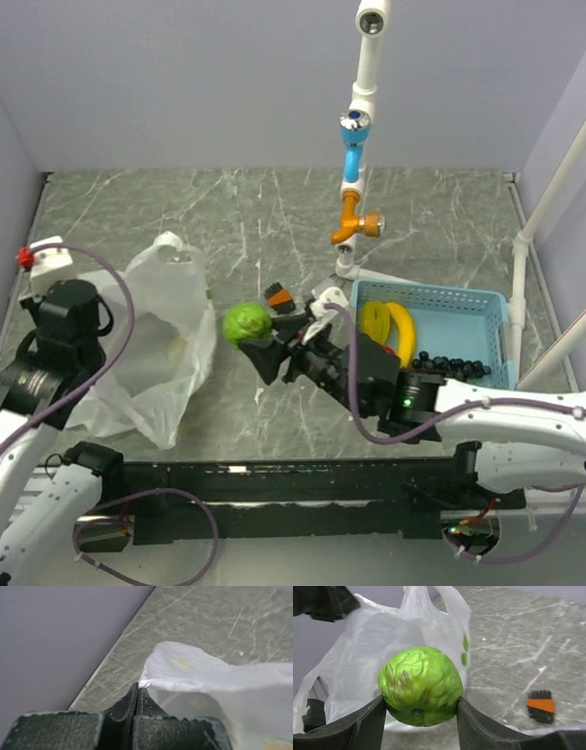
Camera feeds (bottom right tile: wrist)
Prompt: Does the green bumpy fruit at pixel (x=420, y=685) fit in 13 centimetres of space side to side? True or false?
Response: True

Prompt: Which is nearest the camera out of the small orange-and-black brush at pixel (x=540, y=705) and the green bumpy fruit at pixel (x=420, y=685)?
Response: Pretty sure it's the green bumpy fruit.

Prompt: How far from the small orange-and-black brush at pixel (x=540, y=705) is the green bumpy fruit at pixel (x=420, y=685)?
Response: About 12.8 inches.

